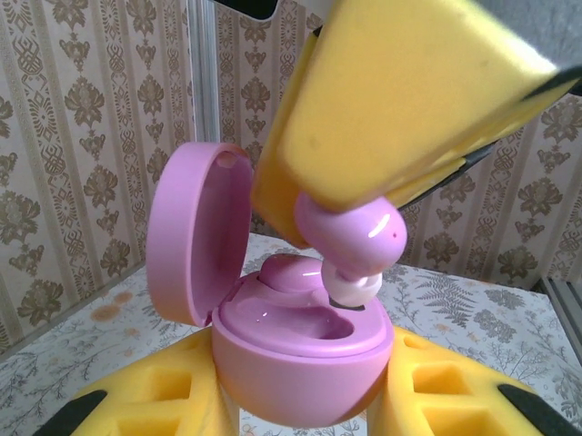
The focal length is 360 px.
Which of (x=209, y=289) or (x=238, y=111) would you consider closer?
(x=209, y=289)

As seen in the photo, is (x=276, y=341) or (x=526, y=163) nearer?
(x=276, y=341)

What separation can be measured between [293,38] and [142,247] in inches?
19.90

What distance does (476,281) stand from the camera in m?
0.652

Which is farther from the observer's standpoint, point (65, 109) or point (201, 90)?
point (201, 90)

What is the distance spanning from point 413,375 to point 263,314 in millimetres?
31

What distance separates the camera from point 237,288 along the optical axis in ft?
0.279

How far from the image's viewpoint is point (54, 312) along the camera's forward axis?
0.544 m

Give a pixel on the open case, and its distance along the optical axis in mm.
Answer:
(300, 362), 59 mm

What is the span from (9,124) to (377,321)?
0.546m

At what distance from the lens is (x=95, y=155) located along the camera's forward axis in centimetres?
56.7

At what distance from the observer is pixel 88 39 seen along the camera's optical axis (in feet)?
1.706

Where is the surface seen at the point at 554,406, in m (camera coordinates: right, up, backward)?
(0.308, -0.223, -0.416)

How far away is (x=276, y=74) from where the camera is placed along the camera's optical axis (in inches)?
28.18

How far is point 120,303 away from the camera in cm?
55.6

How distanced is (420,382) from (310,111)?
5.5 cm

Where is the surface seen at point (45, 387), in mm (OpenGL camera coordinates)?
(-293, -199, -412)

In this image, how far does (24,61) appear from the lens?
44.5 centimetres
